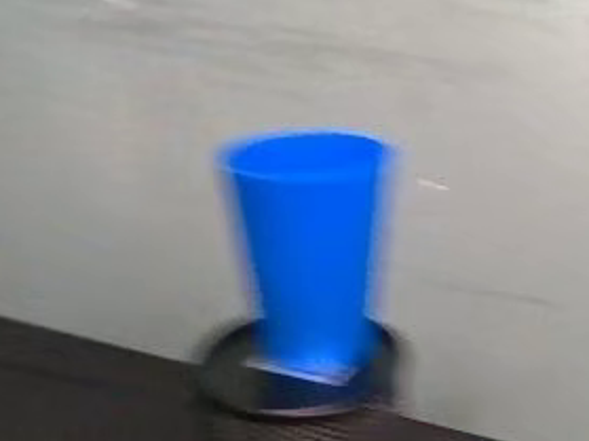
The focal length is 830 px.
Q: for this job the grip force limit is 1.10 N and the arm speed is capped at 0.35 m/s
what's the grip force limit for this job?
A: 1.10 N
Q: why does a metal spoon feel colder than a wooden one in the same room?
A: metal conducts heat away from your hand faster than wood does.
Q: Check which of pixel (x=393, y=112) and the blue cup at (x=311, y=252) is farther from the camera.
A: Pixel (x=393, y=112)
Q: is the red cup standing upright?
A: it's upright, but it's blue, not red
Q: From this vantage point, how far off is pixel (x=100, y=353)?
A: 54.0 cm
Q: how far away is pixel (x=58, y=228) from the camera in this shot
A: 96.1 cm
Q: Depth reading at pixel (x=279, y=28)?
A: 71.5 cm
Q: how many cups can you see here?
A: just one
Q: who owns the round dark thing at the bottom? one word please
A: unknown
